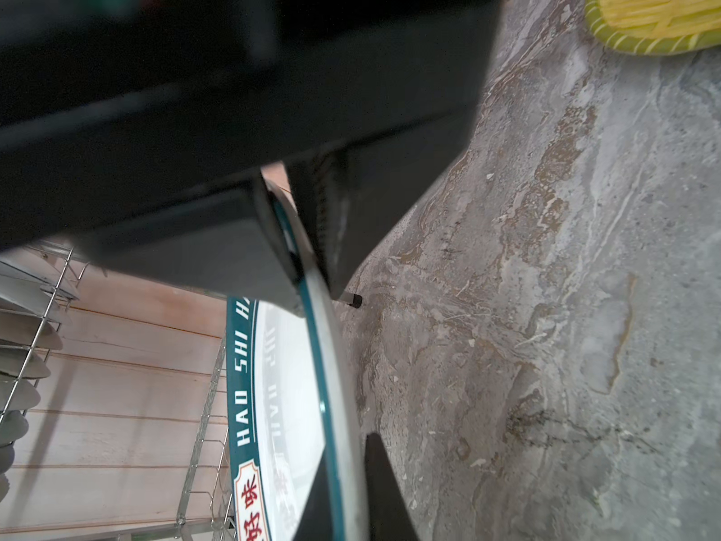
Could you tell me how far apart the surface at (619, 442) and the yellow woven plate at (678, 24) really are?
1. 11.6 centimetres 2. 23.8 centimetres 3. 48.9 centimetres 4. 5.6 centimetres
2.
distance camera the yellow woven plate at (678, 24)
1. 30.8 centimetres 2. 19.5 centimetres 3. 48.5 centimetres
2.
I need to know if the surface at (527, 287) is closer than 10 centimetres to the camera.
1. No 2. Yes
1.
